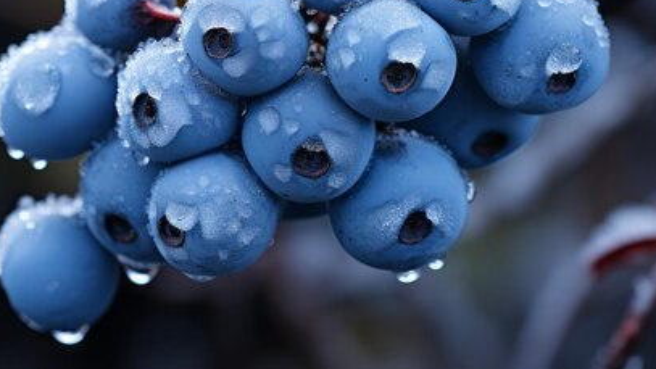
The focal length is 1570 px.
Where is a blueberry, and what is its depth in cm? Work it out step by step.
Location: (403, 205)
Edges: (358, 258), (445, 150)
Size in the image = √((445 - 358)² + (258 - 150)²) = 139 px
Physical size ≈ 1.4 cm
Distance = focal length × physical size / size in the image = 1570 × 1.4 / 139 = 15.8 cm
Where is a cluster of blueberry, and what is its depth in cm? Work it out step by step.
Location: (281, 102)
Edges: (5, 223), (595, 5)
Size in the image = √((595 - 5)² + (223 - 5)²) = 629 px
Physical size ≈ 6.3 cm
Distance = focal length × physical size / size in the image = 1570 × 6.3 / 629 = 15.7 cm
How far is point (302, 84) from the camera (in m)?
0.154
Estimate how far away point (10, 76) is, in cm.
16.9
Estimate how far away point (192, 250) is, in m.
0.155
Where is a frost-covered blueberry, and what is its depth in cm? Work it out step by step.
Location: (545, 50)
Edges: (494, 100), (593, 2)
Size in the image = √((593 - 494)² + (100 - 2)²) = 139 px
Physical size ≈ 1.4 cm
Distance = focal length × physical size / size in the image = 1570 × 1.4 / 139 = 15.8 cm
